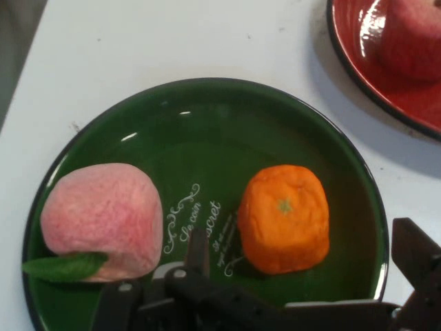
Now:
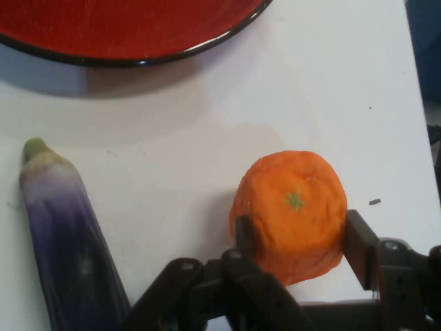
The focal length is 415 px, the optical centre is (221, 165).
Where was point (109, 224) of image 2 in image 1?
out of view
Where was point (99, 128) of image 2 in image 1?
out of view
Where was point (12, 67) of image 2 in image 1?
[419, 159]
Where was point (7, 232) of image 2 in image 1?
out of view
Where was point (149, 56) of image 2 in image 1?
out of view
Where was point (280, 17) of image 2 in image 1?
out of view
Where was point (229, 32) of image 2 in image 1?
out of view
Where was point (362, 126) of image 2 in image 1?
out of view
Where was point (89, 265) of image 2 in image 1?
out of view
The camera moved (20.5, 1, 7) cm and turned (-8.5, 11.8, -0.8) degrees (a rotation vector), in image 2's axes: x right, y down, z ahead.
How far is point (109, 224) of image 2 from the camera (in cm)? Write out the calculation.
Same point in image 1: out of view, so can't triangulate
Depth ≈ 23.5 cm
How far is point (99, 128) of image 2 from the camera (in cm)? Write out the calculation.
Same point in image 1: out of view, so can't triangulate
Depth ≈ 25.1 cm
